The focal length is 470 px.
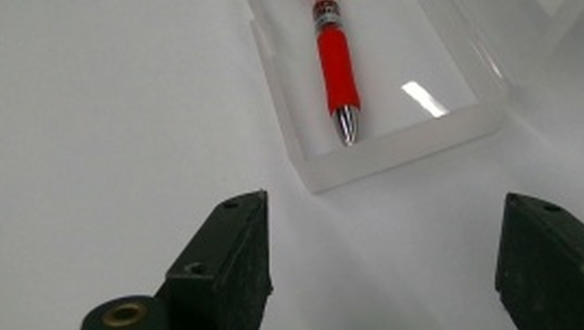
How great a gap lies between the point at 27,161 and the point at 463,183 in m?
0.177

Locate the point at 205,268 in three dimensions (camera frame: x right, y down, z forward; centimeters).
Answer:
(-1.3, 1.6, 7.3)

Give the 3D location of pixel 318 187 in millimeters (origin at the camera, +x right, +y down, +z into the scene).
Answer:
(9, 8, 162)

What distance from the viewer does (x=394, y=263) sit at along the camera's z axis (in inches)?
5.60

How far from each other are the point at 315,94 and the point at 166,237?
7.8 centimetres

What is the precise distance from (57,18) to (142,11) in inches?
1.97

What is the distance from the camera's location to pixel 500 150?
0.153 metres

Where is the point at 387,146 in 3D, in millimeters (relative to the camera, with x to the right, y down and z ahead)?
(31, -6, 152)

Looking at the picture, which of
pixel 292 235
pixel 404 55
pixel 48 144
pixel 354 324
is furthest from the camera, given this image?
pixel 48 144

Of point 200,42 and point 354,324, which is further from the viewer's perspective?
point 200,42

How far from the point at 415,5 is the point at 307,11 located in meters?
0.048

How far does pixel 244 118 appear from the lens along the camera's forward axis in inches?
7.50

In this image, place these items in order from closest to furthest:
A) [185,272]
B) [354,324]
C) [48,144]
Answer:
[185,272] → [354,324] → [48,144]

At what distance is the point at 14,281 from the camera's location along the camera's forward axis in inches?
6.98

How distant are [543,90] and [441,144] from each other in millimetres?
44

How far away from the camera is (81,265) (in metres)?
0.173

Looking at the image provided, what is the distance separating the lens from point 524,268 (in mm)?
85

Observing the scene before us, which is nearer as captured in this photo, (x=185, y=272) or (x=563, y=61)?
(x=185, y=272)

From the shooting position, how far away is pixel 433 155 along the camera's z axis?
0.522ft

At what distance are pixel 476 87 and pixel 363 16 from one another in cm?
6.2

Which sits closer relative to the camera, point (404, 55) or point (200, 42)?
point (404, 55)

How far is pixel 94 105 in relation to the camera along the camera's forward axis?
218 mm

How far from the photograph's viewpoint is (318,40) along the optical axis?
0.624ft
